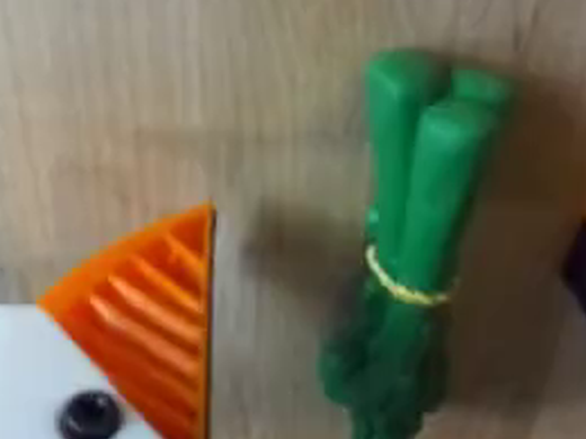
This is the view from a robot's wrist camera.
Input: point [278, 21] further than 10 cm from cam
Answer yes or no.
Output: yes
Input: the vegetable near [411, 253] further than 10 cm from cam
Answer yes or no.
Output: yes
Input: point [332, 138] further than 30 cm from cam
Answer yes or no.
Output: no
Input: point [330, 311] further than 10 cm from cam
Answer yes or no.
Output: yes
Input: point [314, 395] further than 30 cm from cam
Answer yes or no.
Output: no
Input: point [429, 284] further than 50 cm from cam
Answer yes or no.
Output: no
